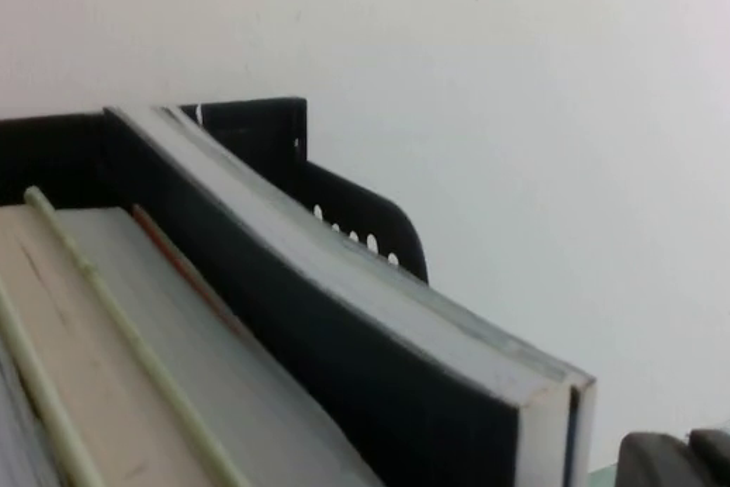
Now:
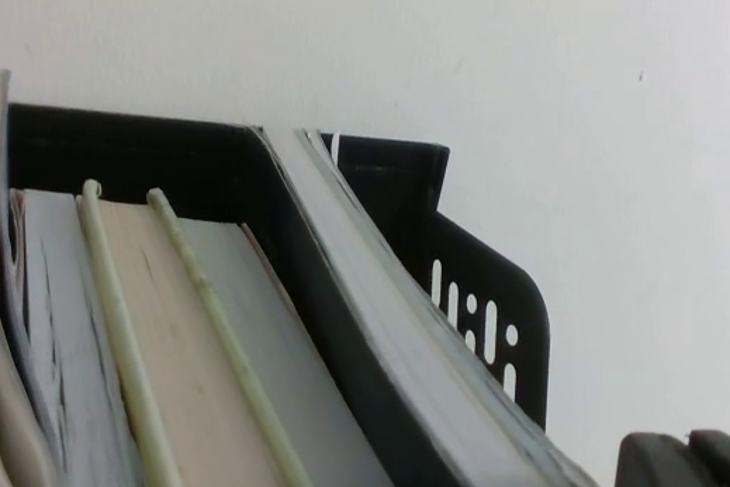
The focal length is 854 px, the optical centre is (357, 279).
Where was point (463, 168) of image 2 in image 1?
[325, 115]
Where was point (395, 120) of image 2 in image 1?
[248, 81]
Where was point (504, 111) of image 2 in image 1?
[352, 55]
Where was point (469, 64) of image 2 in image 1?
[308, 14]
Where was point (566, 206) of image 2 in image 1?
[430, 135]
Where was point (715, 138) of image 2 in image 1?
[557, 46]
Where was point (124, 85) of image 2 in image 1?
out of view
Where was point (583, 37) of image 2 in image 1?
out of view
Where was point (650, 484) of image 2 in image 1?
on the gripper
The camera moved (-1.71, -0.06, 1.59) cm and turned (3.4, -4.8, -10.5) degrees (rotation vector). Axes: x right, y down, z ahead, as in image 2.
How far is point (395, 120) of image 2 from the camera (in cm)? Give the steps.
Match in image 1: (248, 81)
Lens distortion: small
Without the rotation = (248, 81) rotated by (-3.4, 4.8, 10.5) degrees = (353, 125)
Disparity in x = 353 - 395 = -42 px
Pixels from centre = 353 - 357 = -4 px
Depth = (focal length * move right - pixels from centre * move ahead) / disparity = (854 * (-1.71) - (-4) * 1.59) / (-42) = (-1460.34 - (-6.36)) / (-42) = -1453.98 / (-42) = 34.6 cm
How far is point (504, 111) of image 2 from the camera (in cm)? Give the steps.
Match in image 1: (352, 55)
Lens distortion: small
Without the rotation = (352, 55) rotated by (-3.4, 4.8, 10.5) degrees = (459, 116)
Disparity in x = 459 - 504 = -45 px
Pixels from centre = 459 - 357 = 102 px
Depth = (focal length * move right - pixels from centre * move ahead) / disparity = (854 * (-1.71) - 102 * 1.59) / (-45) = (-1460.34 - 162.18) / (-45) = -1622.52 / (-45) = 36.1 cm
